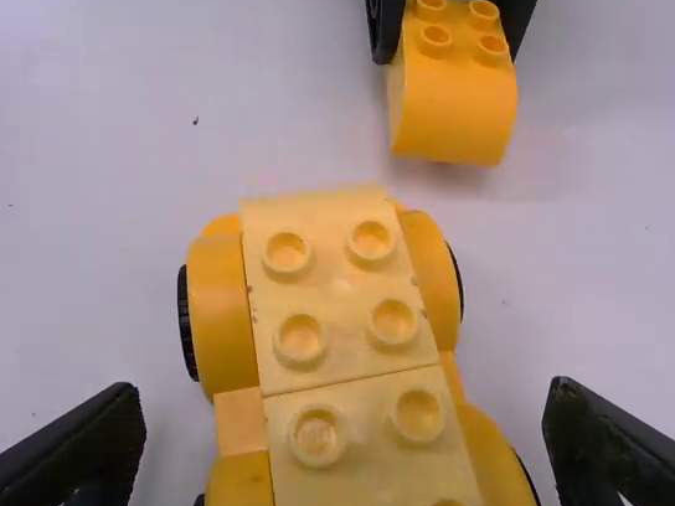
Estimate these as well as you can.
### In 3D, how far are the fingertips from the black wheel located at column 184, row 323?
Roughly 36 millimetres

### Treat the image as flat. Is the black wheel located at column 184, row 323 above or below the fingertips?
Above

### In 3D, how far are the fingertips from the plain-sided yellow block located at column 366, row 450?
Roughly 18 millimetres

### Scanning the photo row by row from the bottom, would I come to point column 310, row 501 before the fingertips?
Yes

